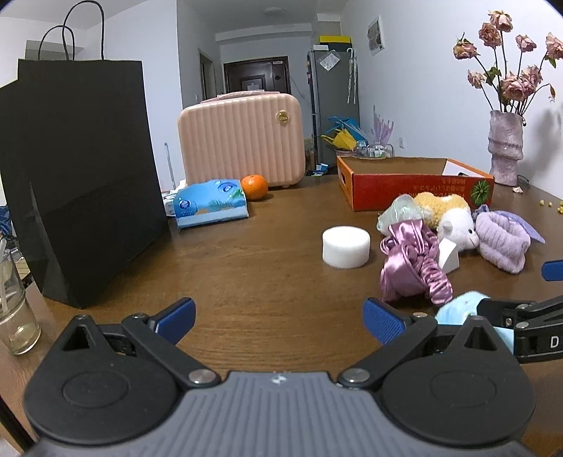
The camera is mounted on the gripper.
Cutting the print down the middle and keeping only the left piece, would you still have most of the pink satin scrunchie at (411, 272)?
no
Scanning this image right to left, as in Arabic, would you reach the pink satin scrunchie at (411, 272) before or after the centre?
before
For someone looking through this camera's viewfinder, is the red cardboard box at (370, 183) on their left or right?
right
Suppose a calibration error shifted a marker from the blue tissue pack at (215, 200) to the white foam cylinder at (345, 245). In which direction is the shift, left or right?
right
